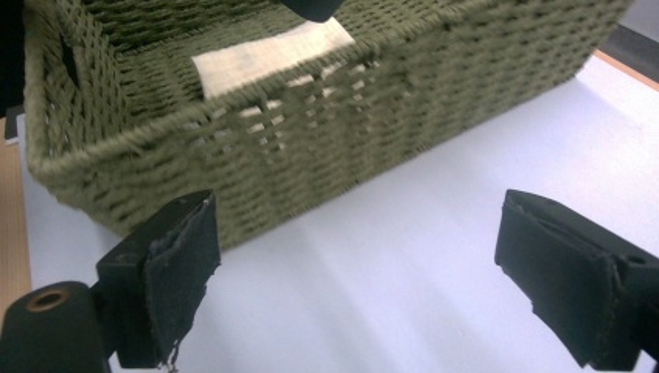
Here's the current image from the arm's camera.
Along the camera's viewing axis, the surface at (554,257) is 7.1 cm out.
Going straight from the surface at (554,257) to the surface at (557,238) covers 0.4 cm.
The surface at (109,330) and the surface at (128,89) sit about 31.5 cm from each other.
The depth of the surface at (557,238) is 7.0 cm.
